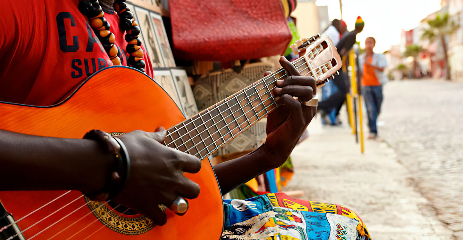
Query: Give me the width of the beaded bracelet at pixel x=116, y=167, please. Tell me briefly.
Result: My estimate is 74 mm.
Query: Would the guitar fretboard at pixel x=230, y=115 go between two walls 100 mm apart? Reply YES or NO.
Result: YES
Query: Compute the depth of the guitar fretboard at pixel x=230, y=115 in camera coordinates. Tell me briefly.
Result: 941 mm.
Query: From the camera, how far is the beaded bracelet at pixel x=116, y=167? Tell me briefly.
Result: That's 729 mm.
